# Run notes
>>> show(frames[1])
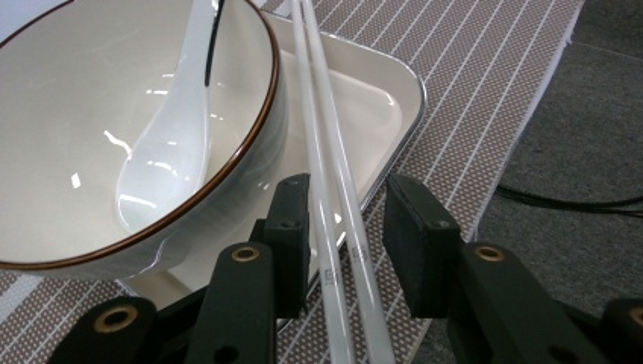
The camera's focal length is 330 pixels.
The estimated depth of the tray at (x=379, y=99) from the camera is 171 mm.
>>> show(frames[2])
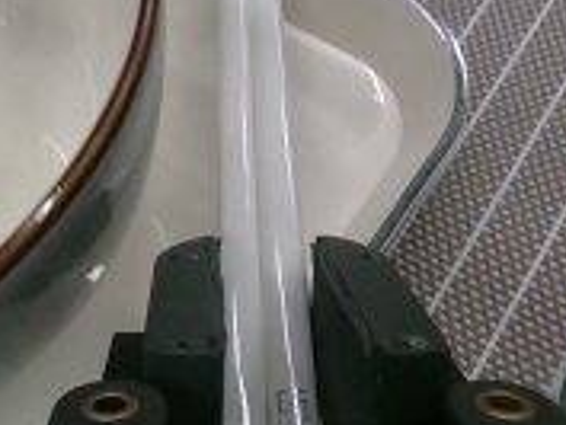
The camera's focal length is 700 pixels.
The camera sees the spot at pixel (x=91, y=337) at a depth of 122 mm.
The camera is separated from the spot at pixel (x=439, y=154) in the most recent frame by 133 mm.
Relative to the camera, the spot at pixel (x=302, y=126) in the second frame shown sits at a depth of 155 mm.
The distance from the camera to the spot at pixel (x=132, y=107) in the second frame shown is 77 mm.
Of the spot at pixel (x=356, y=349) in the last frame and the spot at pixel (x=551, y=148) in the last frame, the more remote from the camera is the spot at pixel (x=551, y=148) in the last frame.
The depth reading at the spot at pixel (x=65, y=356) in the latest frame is 122 mm.
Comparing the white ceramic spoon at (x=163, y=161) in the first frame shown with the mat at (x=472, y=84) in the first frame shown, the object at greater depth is the mat.
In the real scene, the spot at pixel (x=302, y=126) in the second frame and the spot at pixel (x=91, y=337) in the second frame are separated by 65 mm, point to point.
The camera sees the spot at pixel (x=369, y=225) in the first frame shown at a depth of 141 mm.
